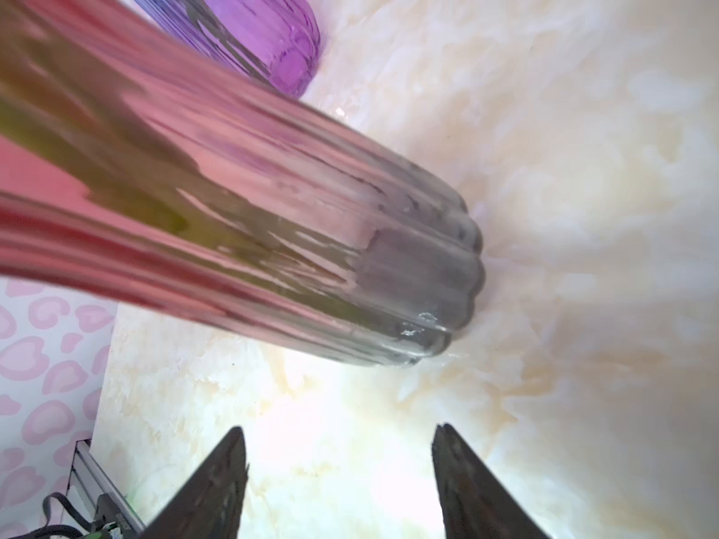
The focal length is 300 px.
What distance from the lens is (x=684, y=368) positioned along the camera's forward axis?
11.7 cm

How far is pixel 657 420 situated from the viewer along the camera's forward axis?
0.388ft

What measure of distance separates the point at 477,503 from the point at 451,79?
0.694 ft

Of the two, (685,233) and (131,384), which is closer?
(685,233)

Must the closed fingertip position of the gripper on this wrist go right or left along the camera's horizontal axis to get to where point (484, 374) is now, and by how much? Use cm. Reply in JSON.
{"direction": "right", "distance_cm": 6.9}

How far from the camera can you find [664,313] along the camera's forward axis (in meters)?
0.123

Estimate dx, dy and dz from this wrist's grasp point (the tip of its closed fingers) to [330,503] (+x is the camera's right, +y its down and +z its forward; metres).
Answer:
(-0.011, 0.090, 0.098)

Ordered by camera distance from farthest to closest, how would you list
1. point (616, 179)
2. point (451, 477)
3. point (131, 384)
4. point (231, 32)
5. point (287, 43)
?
point (131, 384) > point (287, 43) > point (231, 32) > point (616, 179) > point (451, 477)

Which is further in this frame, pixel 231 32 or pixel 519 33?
pixel 231 32

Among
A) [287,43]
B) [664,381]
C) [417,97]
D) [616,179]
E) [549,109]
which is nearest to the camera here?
[664,381]

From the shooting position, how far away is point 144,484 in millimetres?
351

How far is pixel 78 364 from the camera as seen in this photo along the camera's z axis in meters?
0.562

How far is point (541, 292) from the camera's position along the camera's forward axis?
14.8cm

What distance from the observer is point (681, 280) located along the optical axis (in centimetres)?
12.2

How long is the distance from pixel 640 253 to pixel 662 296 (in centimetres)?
1.7

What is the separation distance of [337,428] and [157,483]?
0.954ft

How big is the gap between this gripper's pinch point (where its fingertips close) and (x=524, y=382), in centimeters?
9.8

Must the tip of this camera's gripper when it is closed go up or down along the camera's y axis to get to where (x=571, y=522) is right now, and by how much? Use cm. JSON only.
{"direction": "down", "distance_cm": 4.4}

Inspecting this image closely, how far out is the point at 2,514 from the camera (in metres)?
0.468

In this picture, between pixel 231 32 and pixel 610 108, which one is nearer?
pixel 610 108

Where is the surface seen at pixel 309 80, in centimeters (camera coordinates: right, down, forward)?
(-5.0, -17.3, 29.3)

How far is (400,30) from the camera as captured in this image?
0.235 metres

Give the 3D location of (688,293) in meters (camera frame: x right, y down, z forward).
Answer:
(0.121, 0.008, 0.120)

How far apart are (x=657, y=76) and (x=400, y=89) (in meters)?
0.137

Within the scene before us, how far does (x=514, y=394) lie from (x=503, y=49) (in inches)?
7.01

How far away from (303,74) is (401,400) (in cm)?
27.9

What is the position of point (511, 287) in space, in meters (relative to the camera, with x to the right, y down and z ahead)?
(0.074, 0.008, 0.156)
